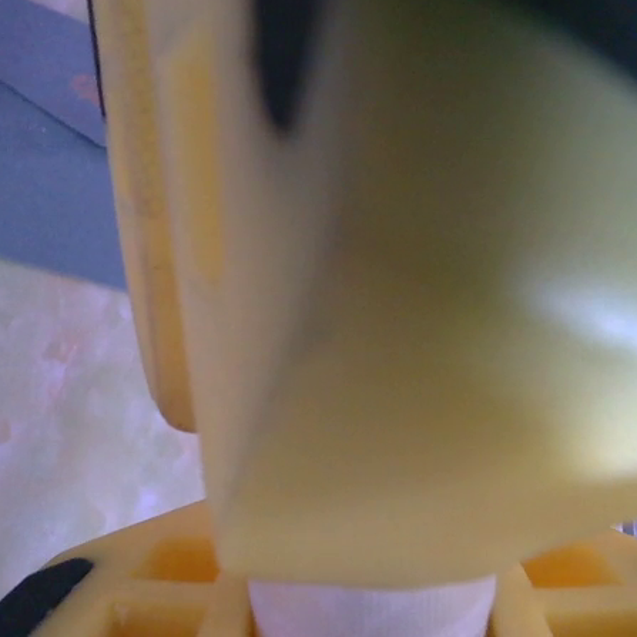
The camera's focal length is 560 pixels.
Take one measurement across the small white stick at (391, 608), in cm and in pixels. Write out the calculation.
True size ≈ 2.3 cm
Edges: (254, 612), (491, 606)
Size in the image = √((491 − 254)² + (612 − 606)²) = 237 px
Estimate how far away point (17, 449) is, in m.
0.17
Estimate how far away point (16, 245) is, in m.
0.19
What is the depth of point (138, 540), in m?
0.07
